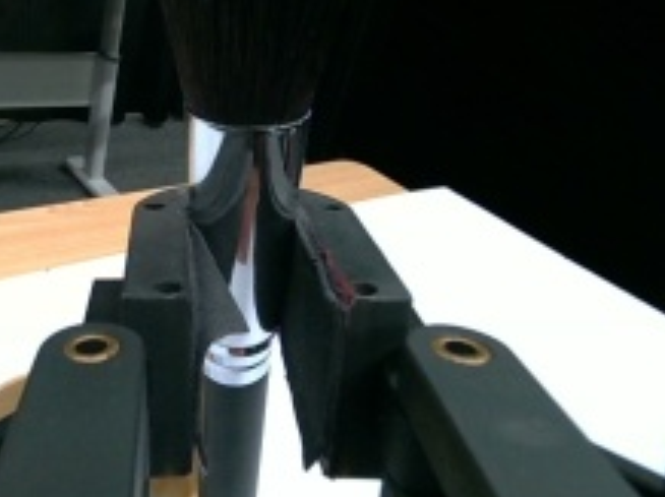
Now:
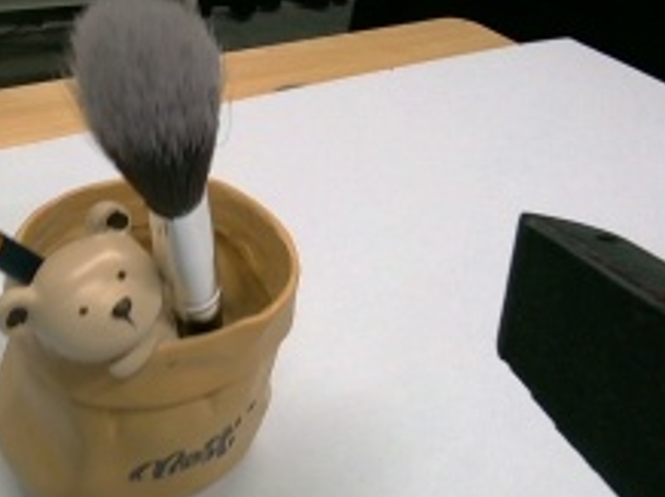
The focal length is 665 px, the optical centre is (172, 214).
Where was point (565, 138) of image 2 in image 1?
[443, 287]
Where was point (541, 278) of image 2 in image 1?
on the gripper
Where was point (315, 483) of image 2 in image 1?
out of view
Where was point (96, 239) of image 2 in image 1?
hidden
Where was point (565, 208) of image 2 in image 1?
hidden
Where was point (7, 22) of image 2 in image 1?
out of view
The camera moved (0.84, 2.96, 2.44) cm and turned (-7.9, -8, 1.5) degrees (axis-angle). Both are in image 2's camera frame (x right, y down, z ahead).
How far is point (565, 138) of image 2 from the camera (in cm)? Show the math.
Same point in image 1: (443, 287)
Lens distortion: small
Without the rotation = (443, 287) rotated by (7.9, 8, -1.5) degrees = (558, 188)
Shift in y = 188 − 138 = 50 px
Pixels from centre = 188 − 214 = -26 px
Depth = (focal length × move down − pixels from centre × move ahead) ÷ shift = (665 × 2.96 − (-26) × 2.44) ÷ 50 = (1968.4 − (-63.44)) ÷ 50 = 2031.84 ÷ 50 = 40.6 cm
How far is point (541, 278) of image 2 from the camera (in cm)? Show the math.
Same point in image 1: it moves with the camera, so can't triangulate
Estimated depth ≈ 8.8 cm
